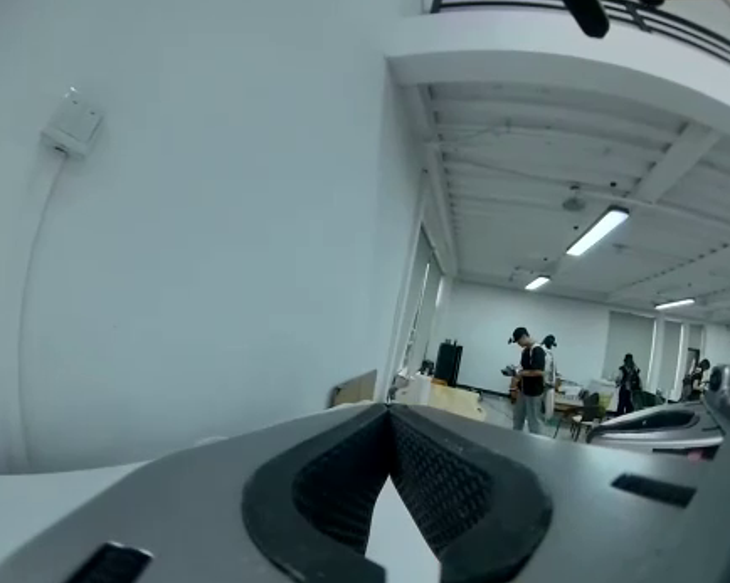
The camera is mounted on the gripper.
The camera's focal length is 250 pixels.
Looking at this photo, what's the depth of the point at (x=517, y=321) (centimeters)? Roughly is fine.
Close to 423 centimeters.
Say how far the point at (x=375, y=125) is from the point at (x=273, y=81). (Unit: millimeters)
~701 millimeters
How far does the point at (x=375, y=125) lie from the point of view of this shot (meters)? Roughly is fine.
Looks like 1.12 meters.
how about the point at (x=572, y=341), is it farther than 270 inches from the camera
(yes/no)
No.
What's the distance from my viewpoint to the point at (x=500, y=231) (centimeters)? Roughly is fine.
314 centimeters, roughly.
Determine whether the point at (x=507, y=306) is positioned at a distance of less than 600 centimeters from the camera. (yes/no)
Yes.
